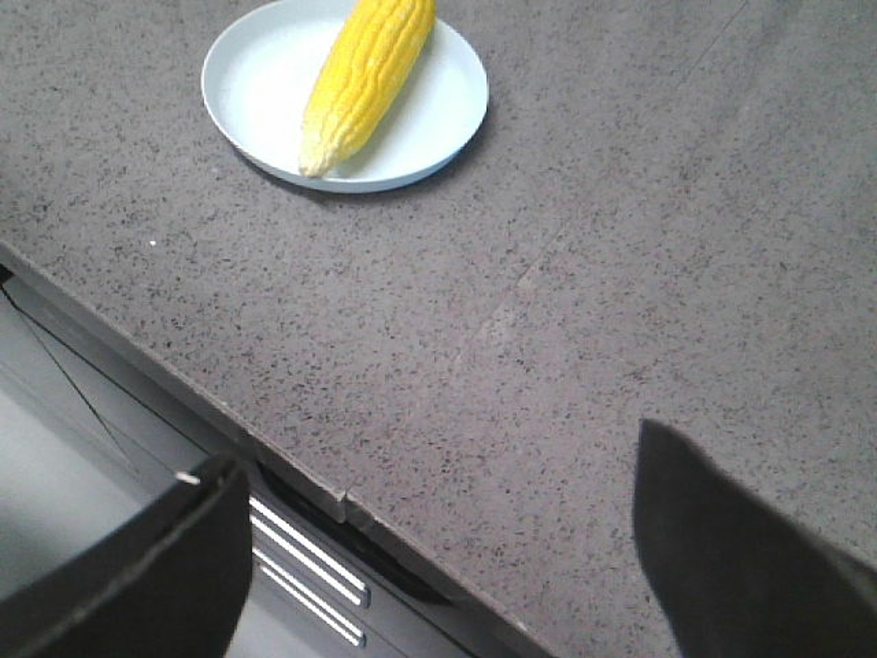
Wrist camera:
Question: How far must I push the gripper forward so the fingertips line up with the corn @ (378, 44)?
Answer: 35.3 centimetres.

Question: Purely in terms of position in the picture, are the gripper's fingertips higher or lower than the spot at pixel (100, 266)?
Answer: Lower.

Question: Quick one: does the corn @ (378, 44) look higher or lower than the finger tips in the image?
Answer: Higher.

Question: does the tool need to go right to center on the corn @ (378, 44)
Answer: No.

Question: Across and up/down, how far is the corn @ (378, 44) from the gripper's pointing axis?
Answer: Left by 4.0 centimetres, up by 7.9 centimetres.

